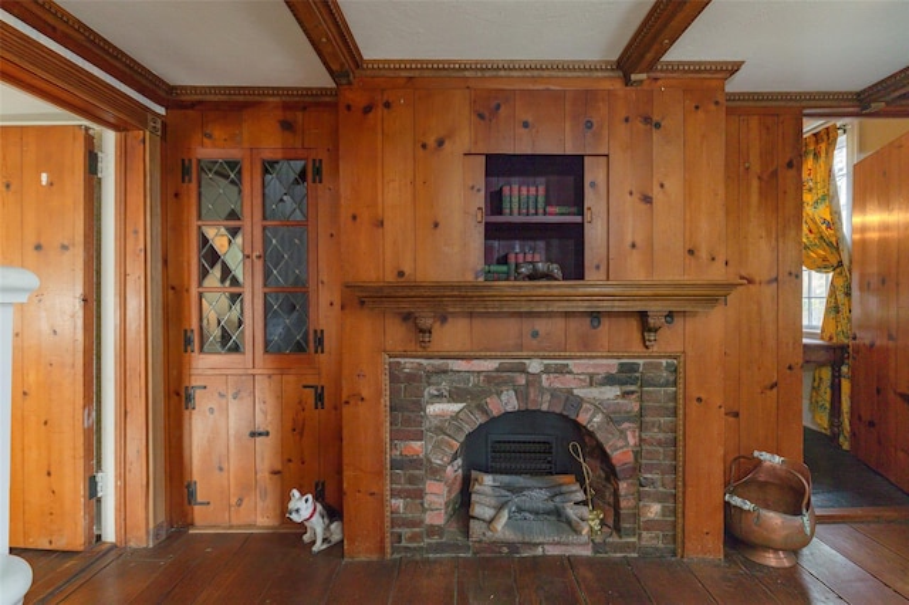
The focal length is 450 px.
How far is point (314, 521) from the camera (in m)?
2.22
